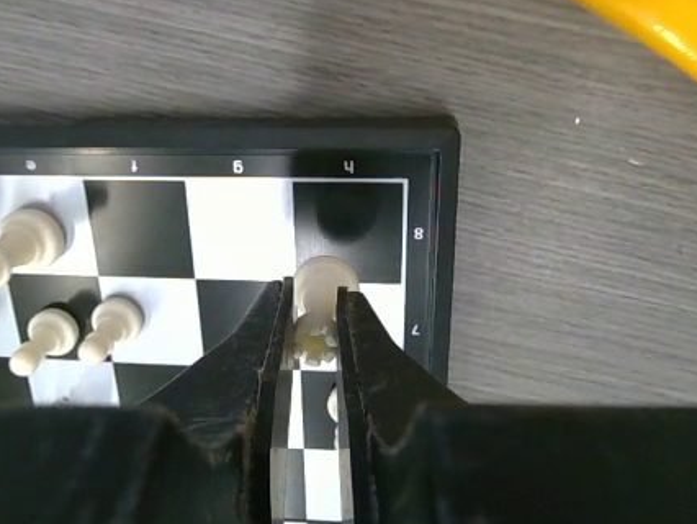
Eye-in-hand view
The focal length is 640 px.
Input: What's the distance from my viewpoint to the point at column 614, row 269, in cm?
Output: 20.2 cm
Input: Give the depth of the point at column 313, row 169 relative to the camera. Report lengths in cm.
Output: 17.9 cm
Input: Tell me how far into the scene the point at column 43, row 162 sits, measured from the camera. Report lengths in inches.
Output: 7.2 in
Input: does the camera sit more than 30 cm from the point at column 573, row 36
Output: No
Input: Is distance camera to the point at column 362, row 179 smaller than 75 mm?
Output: No
